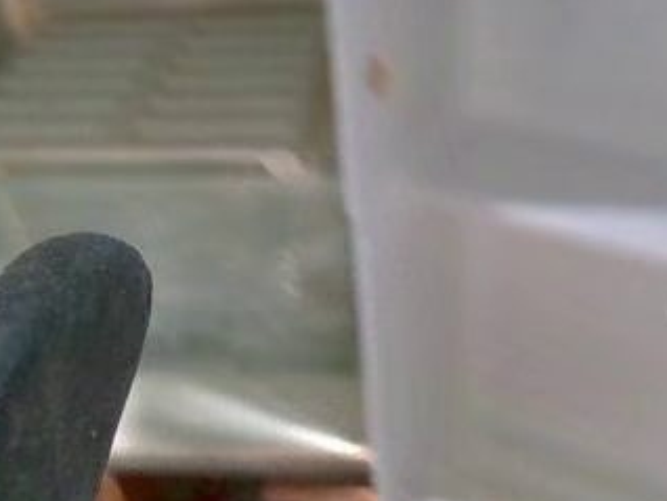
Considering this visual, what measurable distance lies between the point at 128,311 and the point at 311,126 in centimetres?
52.8

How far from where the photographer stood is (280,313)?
685 millimetres

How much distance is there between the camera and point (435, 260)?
34.9 centimetres

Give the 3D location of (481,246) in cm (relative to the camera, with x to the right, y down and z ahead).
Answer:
(5.8, -0.2, 33.6)

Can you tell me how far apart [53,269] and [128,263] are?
0.013 meters

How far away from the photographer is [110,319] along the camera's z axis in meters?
0.089

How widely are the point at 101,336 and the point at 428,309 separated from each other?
0.288m

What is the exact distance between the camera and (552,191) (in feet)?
1.026

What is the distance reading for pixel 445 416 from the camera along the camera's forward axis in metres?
0.408

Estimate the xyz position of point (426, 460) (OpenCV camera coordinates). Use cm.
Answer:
(4.7, 10.6, 43.2)

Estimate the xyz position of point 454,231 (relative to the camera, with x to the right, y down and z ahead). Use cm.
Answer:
(4.8, -0.8, 33.7)

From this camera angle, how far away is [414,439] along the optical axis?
42.5 cm

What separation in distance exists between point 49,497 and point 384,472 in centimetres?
38.8

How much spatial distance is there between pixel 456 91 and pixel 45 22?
624mm

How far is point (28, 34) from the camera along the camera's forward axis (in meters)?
0.798

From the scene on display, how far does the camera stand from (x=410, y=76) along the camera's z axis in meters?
0.311

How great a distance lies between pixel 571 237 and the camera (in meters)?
0.317

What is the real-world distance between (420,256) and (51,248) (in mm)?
270
